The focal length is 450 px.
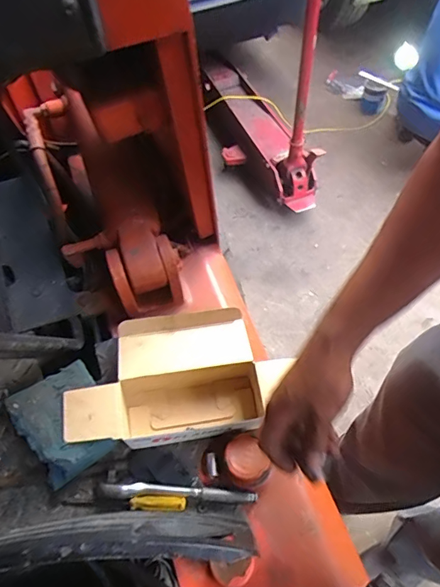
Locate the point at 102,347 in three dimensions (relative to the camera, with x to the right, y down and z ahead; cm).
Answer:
(-17.3, 8.0, 65.5)

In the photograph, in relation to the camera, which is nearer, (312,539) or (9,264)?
(312,539)

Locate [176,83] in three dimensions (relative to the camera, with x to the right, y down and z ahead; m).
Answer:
(-0.040, -0.194, 0.413)

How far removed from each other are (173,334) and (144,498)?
20.8 cm

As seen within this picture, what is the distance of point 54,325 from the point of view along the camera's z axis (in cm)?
68.2

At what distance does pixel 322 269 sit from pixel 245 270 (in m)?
0.275

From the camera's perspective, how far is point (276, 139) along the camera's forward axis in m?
1.785

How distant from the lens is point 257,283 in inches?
62.21

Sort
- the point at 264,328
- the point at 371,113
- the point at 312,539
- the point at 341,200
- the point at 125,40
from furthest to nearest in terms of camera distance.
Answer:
the point at 371,113
the point at 341,200
the point at 264,328
the point at 312,539
the point at 125,40

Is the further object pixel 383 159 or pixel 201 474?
pixel 383 159

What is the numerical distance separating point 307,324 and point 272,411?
1.034 meters

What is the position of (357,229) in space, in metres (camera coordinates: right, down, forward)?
(0.513, -0.241, 1.673)

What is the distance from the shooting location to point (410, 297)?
438 millimetres

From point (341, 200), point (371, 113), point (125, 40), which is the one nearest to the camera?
point (125, 40)

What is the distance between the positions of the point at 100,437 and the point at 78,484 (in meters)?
0.097

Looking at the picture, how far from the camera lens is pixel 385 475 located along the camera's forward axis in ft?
2.436

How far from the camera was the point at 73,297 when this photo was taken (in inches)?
27.32

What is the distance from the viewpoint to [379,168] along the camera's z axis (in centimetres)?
187.7

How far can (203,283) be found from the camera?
0.709 meters

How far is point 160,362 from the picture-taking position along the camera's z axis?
24.51 inches

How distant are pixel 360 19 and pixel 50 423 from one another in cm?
249.3

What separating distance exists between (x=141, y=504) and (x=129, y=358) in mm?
181

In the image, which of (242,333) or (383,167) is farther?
(383,167)
